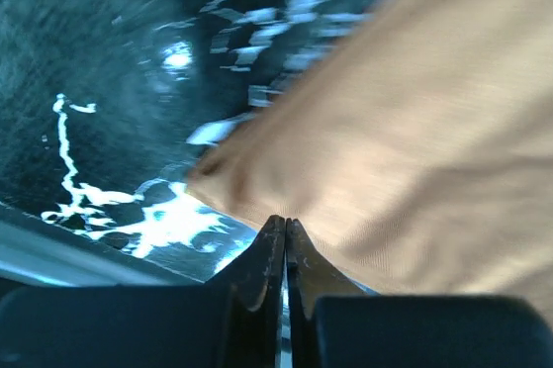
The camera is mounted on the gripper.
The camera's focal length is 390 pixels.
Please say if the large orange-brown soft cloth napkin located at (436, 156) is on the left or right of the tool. Right
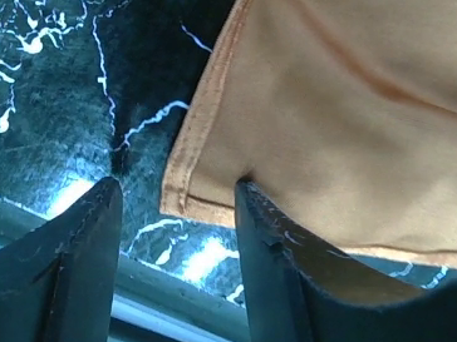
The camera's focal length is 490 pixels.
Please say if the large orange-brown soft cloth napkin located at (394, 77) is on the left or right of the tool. Right
